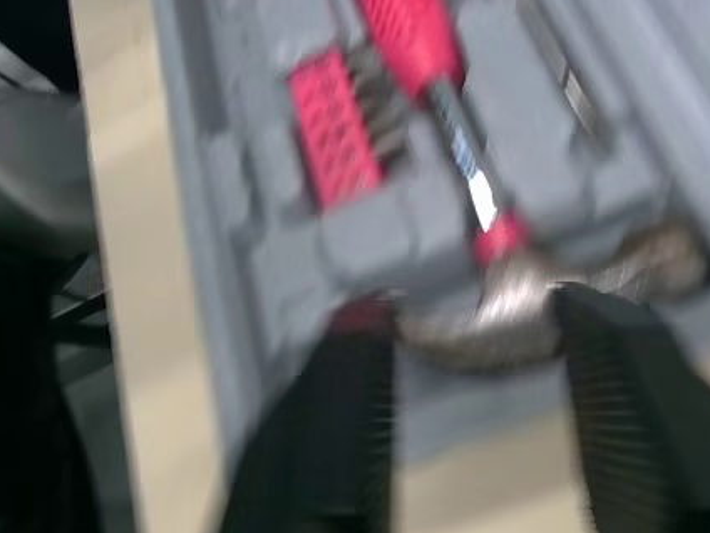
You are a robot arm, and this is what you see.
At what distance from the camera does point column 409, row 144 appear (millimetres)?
~173 mm
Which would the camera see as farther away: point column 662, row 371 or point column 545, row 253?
point column 545, row 253
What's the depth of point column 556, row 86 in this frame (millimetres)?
~159 mm
